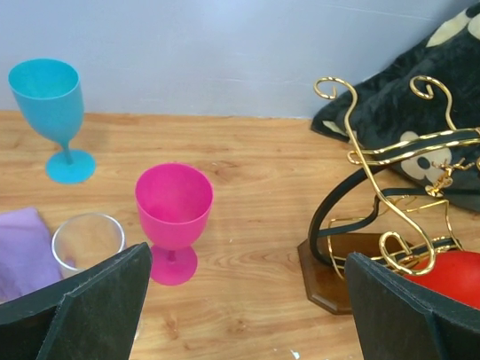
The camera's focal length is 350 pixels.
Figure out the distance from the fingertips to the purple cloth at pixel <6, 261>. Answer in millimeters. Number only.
398
